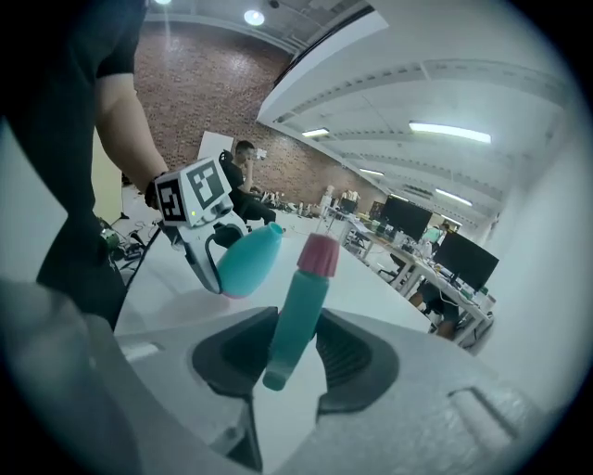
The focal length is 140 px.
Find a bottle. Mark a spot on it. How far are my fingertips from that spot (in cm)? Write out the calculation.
Where the fingertips would meet: at (289, 304), depth ≈ 10.7 cm
Bottle: at (247, 261), depth ≈ 18.4 cm
Forward = object depth - fingertip depth = 18.4 - 10.7 = 7.7 cm
Right of the fingertips ≈ -6.2 cm
Down from the fingertips ≈ -2.3 cm
Straight-line distance = √(forward² + right² + down²) = √(7.7² + (-6.2)² + (-2.3)²) = 10.1 cm
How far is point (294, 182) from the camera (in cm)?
493.4
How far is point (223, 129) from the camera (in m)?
3.112
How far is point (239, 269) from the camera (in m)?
0.186
